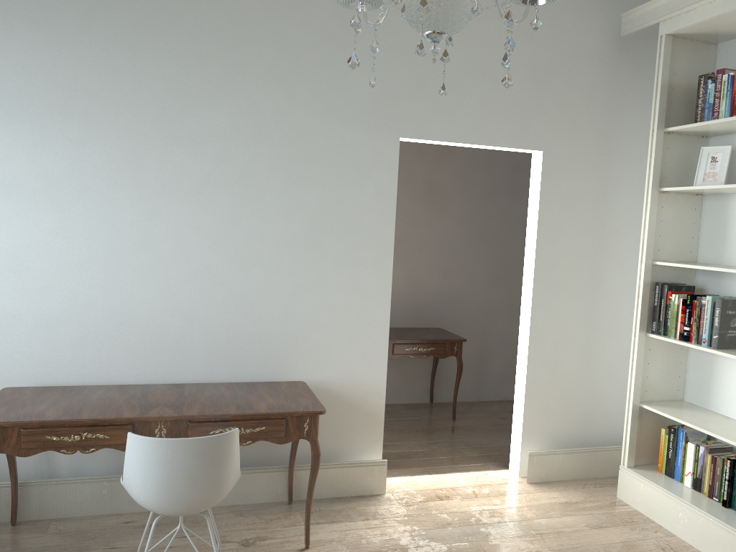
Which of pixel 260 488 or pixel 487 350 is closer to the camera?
pixel 260 488

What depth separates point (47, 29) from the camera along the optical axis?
299 centimetres

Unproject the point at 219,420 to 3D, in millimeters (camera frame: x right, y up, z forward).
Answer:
(-647, -628, 2777)

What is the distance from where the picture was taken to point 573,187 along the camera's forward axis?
387 cm

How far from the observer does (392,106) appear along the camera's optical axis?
3503 millimetres

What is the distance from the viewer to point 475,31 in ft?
11.8

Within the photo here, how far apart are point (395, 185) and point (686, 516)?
7.47ft

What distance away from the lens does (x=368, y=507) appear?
3.42 meters

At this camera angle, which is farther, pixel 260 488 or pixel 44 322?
pixel 260 488

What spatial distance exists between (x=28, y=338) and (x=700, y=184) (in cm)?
354

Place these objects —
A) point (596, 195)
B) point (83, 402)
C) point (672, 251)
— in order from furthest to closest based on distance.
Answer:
point (596, 195), point (672, 251), point (83, 402)

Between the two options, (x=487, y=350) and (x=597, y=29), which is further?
(x=487, y=350)

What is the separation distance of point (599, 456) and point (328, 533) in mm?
1872

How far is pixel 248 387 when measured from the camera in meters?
3.23

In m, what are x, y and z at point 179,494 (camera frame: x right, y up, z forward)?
(-0.69, -0.80, 2.34)

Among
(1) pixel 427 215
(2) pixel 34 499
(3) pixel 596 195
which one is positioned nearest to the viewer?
(2) pixel 34 499

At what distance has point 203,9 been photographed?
10.4 ft

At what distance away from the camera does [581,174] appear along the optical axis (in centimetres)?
388

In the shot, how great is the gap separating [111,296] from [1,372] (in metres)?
0.61

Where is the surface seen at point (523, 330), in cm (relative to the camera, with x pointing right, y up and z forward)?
(96, -34, 394)

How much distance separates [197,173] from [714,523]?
121 inches

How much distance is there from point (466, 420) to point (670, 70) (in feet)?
9.49

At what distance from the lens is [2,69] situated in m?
2.95
